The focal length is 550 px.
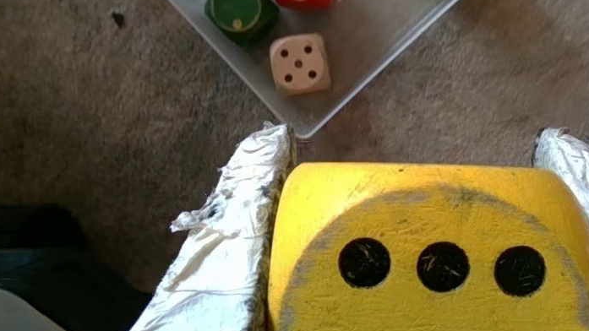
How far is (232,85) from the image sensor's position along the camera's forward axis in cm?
56.0

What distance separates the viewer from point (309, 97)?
518 millimetres

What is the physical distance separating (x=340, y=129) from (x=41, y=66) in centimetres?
30.9

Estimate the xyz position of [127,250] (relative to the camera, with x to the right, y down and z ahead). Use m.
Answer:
(-0.174, 0.090, 0.598)

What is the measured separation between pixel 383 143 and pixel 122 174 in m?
0.27

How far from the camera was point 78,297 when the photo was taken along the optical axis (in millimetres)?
362

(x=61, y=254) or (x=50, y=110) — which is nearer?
(x=61, y=254)

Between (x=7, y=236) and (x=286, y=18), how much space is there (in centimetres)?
30.9

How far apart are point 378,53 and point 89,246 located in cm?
36.1

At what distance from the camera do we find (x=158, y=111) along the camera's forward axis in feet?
1.89

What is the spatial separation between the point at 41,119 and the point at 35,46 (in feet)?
0.24

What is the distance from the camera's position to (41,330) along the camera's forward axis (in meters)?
0.34

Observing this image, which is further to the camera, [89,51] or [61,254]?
[89,51]

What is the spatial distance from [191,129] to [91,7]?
6.06 inches

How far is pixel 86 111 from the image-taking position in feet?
1.92

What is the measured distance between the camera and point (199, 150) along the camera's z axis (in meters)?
0.57

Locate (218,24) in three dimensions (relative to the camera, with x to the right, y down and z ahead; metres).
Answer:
(-0.066, -0.125, 0.498)

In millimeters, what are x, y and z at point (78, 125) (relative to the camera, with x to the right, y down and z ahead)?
(-218, -40, 590)

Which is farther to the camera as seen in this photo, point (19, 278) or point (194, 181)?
point (194, 181)

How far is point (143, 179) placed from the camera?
58.6cm

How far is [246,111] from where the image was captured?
0.56 meters
